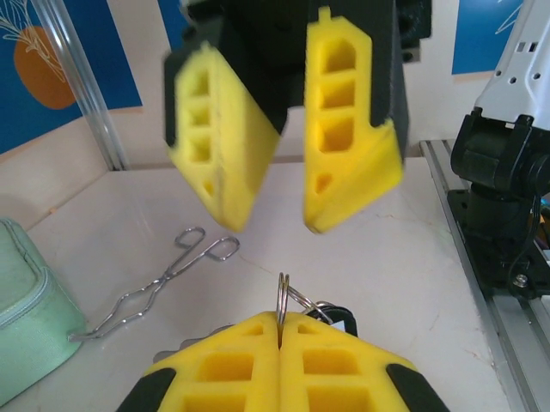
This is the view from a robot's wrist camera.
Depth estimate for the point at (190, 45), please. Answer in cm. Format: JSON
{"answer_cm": 12.3}
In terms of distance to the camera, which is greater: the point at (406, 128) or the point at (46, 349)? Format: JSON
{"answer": "point at (46, 349)"}
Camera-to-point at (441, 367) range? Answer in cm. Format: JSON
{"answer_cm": 28.3}
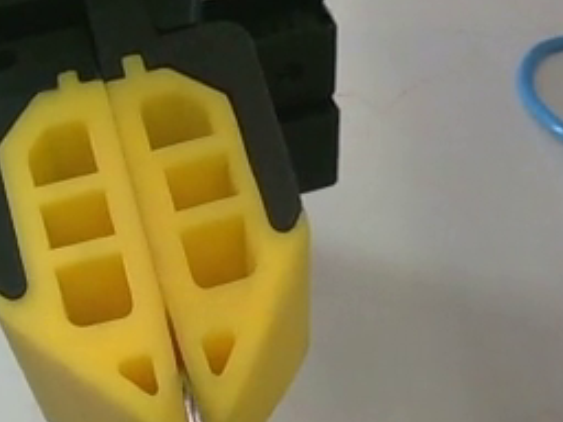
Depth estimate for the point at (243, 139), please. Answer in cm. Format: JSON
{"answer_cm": 14.1}
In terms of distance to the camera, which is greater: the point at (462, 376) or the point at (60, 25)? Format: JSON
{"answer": "point at (462, 376)"}
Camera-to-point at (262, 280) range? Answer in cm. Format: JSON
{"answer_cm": 13.1}
